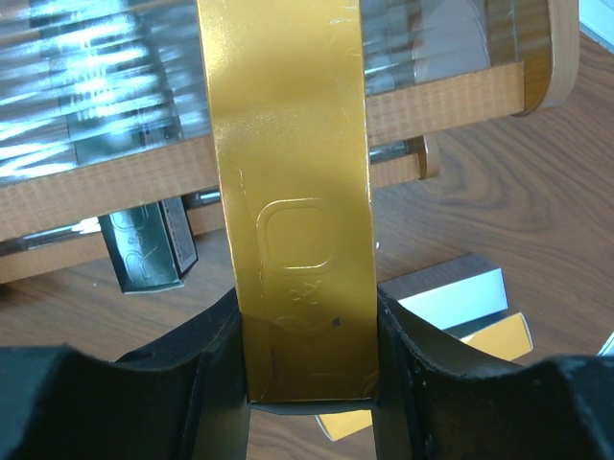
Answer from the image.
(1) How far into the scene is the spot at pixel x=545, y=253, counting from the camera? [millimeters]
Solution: Approximately 346 millimeters
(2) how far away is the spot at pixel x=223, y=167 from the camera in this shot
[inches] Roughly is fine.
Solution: Approximately 4 inches
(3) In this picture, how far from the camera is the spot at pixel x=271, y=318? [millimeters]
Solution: Approximately 103 millimeters
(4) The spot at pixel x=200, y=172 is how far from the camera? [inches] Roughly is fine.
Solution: Approximately 6 inches
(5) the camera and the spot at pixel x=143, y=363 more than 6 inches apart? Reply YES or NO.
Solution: NO
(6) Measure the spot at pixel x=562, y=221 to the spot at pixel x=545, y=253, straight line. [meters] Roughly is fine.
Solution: Approximately 0.03 meters
